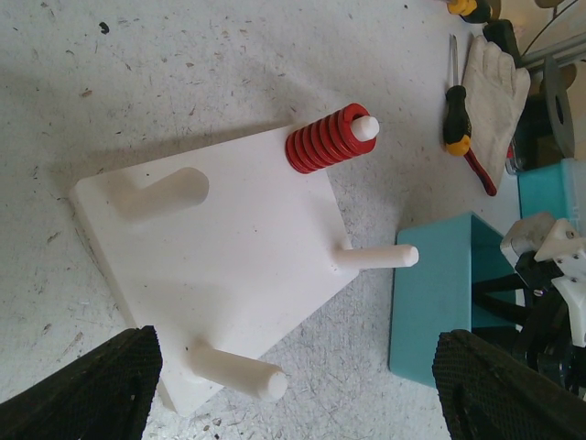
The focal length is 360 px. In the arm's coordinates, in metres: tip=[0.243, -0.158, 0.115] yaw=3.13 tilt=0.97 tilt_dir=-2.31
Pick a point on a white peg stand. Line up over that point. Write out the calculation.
White peg stand: at (221, 258)
Going straight down, the gripper lands at: (159, 330)
Error right in the picture ≈ 0.031 m
Error up in the picture ≈ 0.036 m
Picture right, in the arm's axes = (cos(yaw), sin(yaw)) = (cos(3.13), sin(3.13)) = (-1.000, 0.012)
Picture up, in the arm's axes = (-sin(yaw), cos(yaw)) = (-0.012, -1.000)
Move = error right × picture right + error up × picture up = 0.031 × (-1.000, 0.012) + 0.036 × (-0.012, -1.000) = (-0.031, -0.036) m
New position = tip + move = (0.243, -0.158) + (-0.031, -0.036) = (0.212, -0.194) m
Length of the move = √((-0.031)² + (-0.036)²) = 0.048 m
Lined up before moving (within 0.02 m)? 0.048 ≥ 0.02, so no
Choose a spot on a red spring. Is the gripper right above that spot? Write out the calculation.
Red spring: at (324, 142)
Going straight down, the gripper lands at: (159, 330)
Error right in the picture ≈ 0.075 m
Error up in the picture ≈ 0.105 m
Picture right, in the arm's axes = (cos(yaw), sin(yaw)) = (cos(3.13), sin(3.13)) = (-1.000, 0.012)
Picture up, in the arm's axes = (-sin(yaw), cos(yaw)) = (-0.012, -1.000)
Move = error right × picture right + error up × picture up = 0.075 × (-1.000, 0.012) + 0.105 × (-0.012, -1.000) = (-0.076, -0.104) m
New position = tip + move = (0.243, -0.158) + (-0.076, -0.104) = (0.167, -0.262) m
Length of the move = √((-0.076)² + (-0.104)²) = 0.129 m
Lined up (within 0.02 m)? 0.129 ≥ 0.02, so no
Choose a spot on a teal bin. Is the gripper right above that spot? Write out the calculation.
Teal bin: at (461, 256)
Going straight down, the gripper lands at: (159, 330)
Error right in the picture ≈ 0.210 m
Error up in the picture ≈ 0.047 m
Picture right, in the arm's axes = (cos(yaw), sin(yaw)) = (cos(3.13), sin(3.13)) = (-1.000, 0.012)
Picture up, in the arm's axes = (-sin(yaw), cos(yaw)) = (-0.012, -1.000)
Move = error right × picture right + error up × picture up = 0.210 × (-1.000, 0.012) + 0.047 × (-0.012, -1.000) = (-0.211, -0.044) m
New position = tip + move = (0.243, -0.158) + (-0.211, -0.044) = (0.032, -0.202) m
Length of the move = √((-0.211)² + (-0.044)²) = 0.216 m
Lined up (within 0.02 m)? 0.216 ≥ 0.02, so no
